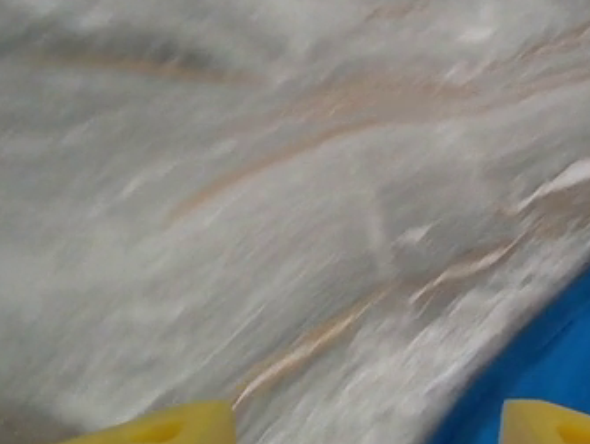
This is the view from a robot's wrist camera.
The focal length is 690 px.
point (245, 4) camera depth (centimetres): 17.7
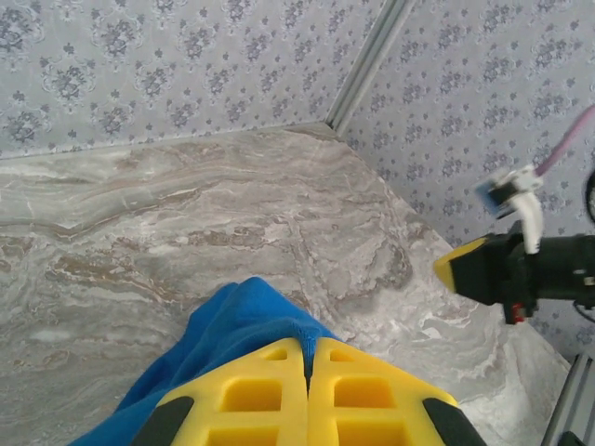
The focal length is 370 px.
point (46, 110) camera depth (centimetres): 48.1
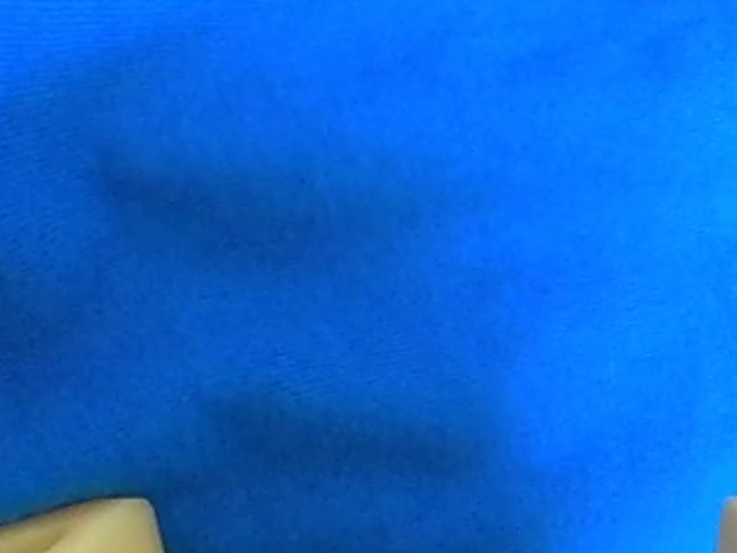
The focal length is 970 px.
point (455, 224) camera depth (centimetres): 10.3
